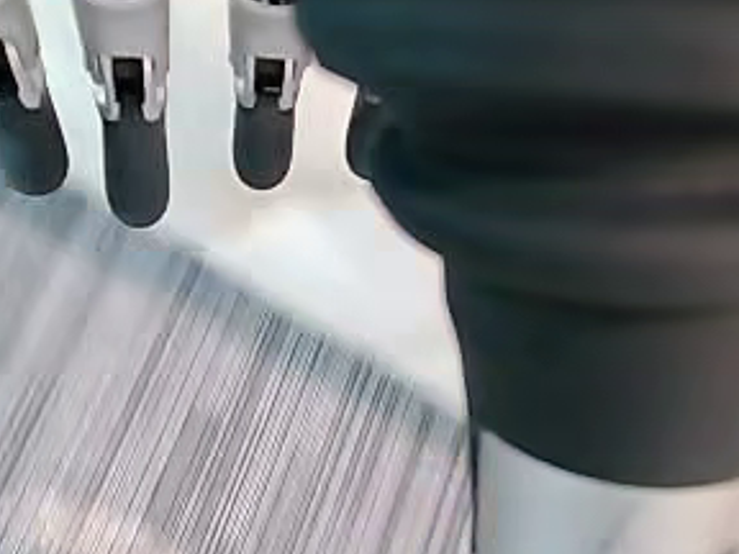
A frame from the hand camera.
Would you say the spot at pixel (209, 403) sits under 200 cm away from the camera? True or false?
True.

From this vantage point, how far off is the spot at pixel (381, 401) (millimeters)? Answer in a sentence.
The spot at pixel (381, 401) appears at a camera distance of 745 mm.

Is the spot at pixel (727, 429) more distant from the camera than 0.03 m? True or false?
True.

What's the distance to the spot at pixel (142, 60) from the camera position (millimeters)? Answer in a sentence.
The range from the camera to the spot at pixel (142, 60) is 163 mm.

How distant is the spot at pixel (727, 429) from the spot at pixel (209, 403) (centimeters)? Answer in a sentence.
The straight-line distance between the spot at pixel (209, 403) and the spot at pixel (727, 429) is 60.0 cm.

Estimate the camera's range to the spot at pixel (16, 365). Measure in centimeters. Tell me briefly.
The depth of the spot at pixel (16, 365) is 54.4 cm.

